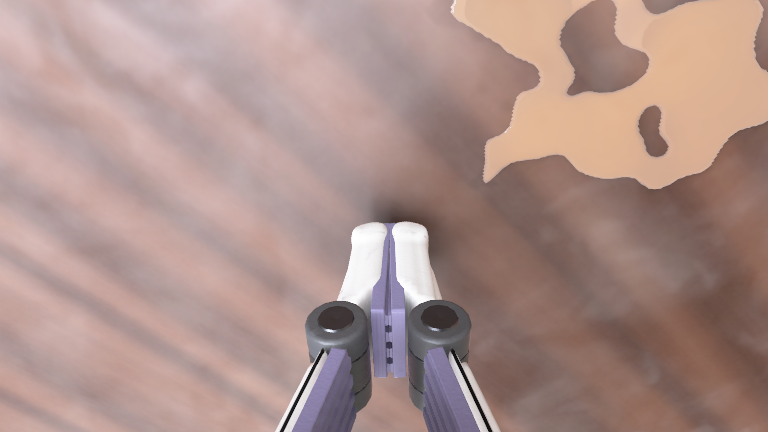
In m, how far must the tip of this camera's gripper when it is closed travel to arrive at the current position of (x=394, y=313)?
0.03

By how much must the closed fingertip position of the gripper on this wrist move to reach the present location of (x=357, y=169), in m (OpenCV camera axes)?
(-0.011, -0.035, 0.008)

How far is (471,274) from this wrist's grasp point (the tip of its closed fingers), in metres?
0.04

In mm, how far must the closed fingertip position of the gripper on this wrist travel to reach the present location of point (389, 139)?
44

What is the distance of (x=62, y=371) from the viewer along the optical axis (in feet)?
0.64

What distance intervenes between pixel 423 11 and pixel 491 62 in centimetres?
2.5

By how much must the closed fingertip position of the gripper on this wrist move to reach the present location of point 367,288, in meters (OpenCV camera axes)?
(-0.006, 0.000, -0.025)

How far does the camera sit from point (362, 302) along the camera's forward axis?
10.9 cm

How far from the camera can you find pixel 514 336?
178mm

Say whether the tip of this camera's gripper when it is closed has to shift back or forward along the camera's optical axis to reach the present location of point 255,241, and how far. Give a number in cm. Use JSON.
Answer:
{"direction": "forward", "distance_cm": 2.3}

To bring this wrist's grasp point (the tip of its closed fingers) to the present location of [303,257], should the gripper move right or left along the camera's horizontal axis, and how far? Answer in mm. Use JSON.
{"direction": "left", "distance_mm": 33}

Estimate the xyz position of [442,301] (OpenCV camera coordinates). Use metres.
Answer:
(0.014, 0.021, 0.104)

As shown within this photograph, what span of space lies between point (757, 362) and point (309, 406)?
20.4cm

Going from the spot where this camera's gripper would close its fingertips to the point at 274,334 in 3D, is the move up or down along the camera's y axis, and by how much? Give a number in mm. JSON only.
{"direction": "down", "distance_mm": 32}

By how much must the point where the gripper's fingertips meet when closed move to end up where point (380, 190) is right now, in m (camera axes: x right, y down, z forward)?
(-0.003, -0.028, 0.012)

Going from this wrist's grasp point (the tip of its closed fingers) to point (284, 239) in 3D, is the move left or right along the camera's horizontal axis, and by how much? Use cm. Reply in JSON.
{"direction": "left", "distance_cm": 3.9}

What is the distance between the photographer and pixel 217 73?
129mm

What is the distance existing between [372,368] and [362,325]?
0.331 feet

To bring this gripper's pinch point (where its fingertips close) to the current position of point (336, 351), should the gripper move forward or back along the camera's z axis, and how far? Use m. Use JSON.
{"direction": "back", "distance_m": 0.043}

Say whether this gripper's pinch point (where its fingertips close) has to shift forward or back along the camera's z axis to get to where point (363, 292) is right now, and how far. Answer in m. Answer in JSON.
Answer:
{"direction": "back", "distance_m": 0.026}
